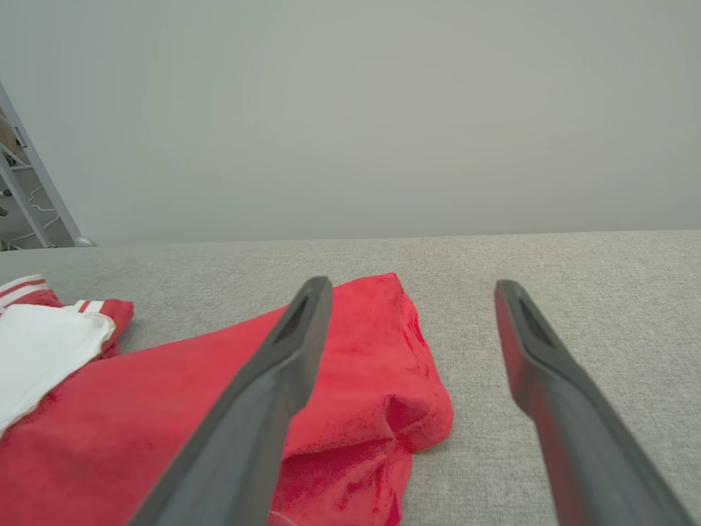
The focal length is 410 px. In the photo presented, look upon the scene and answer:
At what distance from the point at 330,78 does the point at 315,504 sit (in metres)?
0.497

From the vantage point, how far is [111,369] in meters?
0.249

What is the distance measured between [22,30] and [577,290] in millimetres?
804

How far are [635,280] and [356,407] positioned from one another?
24.7 centimetres

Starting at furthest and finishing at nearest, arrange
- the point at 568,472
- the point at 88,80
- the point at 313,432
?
the point at 88,80 > the point at 313,432 > the point at 568,472

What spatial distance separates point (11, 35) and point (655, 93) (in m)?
0.886

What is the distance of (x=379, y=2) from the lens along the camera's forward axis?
469 mm

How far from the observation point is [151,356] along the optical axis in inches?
10.12

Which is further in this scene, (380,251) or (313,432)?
(380,251)

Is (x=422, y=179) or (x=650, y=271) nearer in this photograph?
(x=650, y=271)

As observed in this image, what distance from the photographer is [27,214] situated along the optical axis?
1374 mm

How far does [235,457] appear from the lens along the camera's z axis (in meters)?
0.067

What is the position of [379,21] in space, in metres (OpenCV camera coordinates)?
(0.034, -0.289, 0.480)

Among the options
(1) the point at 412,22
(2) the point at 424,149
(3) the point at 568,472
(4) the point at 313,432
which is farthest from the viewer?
(2) the point at 424,149

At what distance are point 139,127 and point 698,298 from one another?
727 mm

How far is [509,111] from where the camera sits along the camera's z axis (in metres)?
0.494

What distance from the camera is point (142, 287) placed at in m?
0.383

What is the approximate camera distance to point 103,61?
60.9 centimetres

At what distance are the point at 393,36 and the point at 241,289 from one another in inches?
13.89

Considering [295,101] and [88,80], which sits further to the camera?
[88,80]

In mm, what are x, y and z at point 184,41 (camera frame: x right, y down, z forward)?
(-220, -295, 560)

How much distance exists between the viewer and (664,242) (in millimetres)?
339

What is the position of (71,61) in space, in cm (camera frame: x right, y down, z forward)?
(-40.4, -29.3, 62.2)
